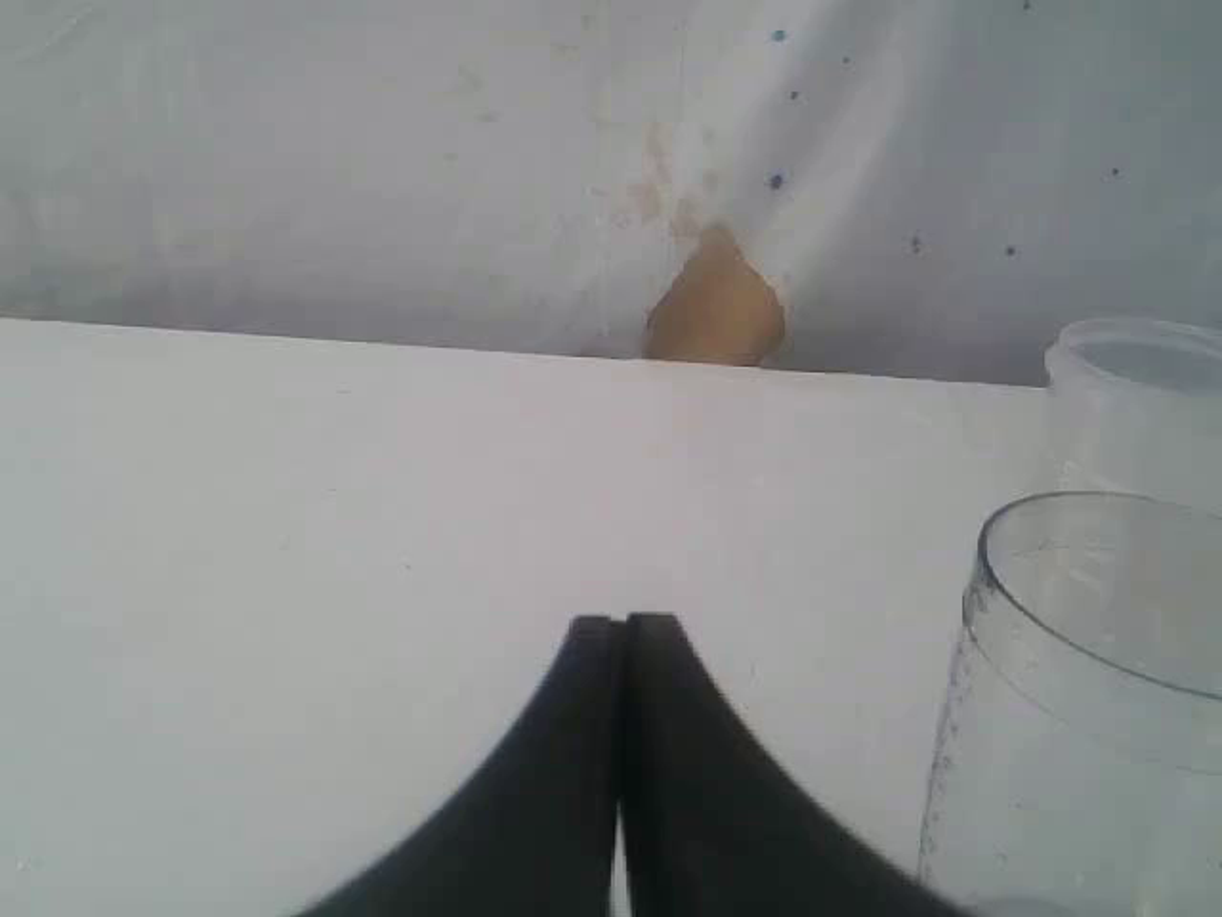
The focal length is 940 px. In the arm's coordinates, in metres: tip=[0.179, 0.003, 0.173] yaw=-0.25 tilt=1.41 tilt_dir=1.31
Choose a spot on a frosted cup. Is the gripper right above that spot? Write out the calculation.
Frosted cup: at (1135, 392)
Spot straight below the gripper: below the image
Offset right in the image ≈ 0.214 m
Offset up in the image ≈ 0.248 m
Image right, in the arm's axes = (cos(yaw), sin(yaw)) = (cos(-0.25), sin(-0.25)) = (0.969, -0.247)
Image up, in the arm's axes = (-sin(yaw), cos(yaw)) = (0.247, 0.969)
Move = offset right * image right + offset up * image up = 0.214 * (0.969, -0.247) + 0.248 * (0.247, 0.969) = (0.269, 0.187) m
Target = tip + move = (0.179, 0.003) + (0.269, 0.187) = (0.448, 0.190) m
Distance to move = sqrt(0.269^2 + 0.187^2) = 0.328 m
Lined up (within 0.02 m)? 0.328 >= 0.02, so no
